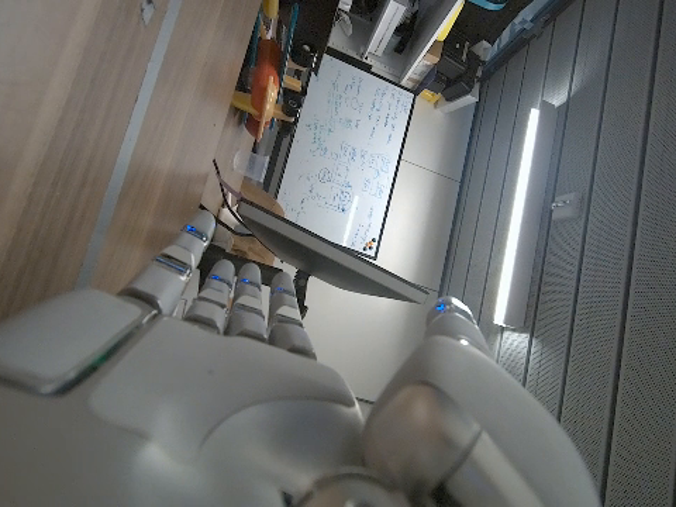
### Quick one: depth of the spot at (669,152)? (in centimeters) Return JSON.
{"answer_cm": 135.8}

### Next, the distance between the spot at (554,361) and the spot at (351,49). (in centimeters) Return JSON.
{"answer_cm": 220.6}

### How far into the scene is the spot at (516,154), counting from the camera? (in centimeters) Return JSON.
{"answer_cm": 217.1}

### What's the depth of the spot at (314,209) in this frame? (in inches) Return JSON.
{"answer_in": 83.1}

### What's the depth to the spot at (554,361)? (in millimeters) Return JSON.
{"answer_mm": 1551}

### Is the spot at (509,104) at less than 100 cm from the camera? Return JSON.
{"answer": false}

